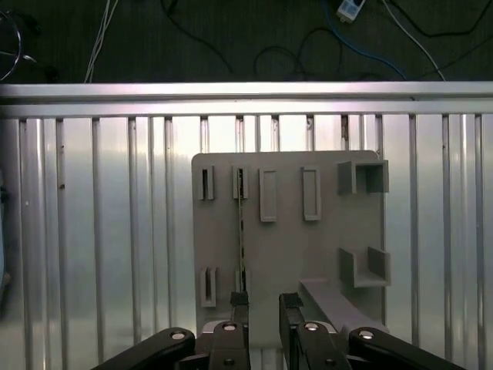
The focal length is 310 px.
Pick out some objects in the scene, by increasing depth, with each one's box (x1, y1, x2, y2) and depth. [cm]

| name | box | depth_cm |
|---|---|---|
| gray plastic fixture board | [192, 151, 390, 348] | 33.4 |
| black cable | [0, 10, 22, 81] | 108.0 |
| black cable | [7, 10, 42, 36] | 112.8 |
| black cable | [0, 50, 59, 83] | 113.0 |
| black cable | [253, 45, 306, 76] | 116.2 |
| black cable | [285, 69, 334, 82] | 116.3 |
| black cable | [341, 72, 390, 82] | 117.4 |

